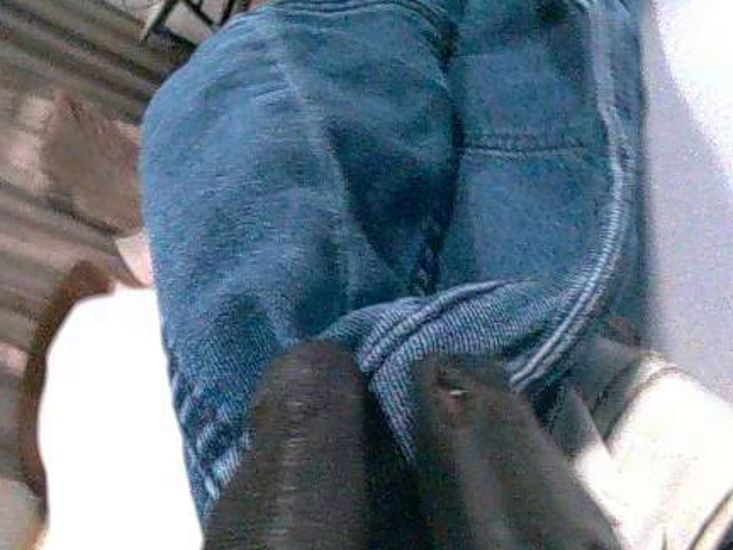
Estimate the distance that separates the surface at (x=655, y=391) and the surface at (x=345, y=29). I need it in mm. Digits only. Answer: 154
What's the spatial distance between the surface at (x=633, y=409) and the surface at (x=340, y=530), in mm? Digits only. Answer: 82
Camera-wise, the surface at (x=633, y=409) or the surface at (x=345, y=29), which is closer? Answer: surface at (x=633, y=409)
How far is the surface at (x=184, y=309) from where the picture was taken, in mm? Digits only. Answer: 128
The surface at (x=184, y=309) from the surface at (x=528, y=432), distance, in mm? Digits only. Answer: 76
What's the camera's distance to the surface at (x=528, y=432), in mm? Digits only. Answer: 73
